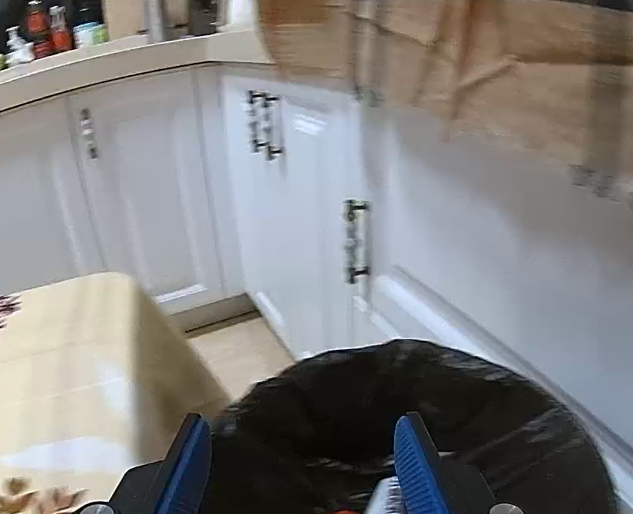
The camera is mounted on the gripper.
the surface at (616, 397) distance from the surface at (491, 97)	244 mm
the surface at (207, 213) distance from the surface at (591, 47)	1050 mm
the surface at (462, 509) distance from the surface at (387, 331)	556 mm
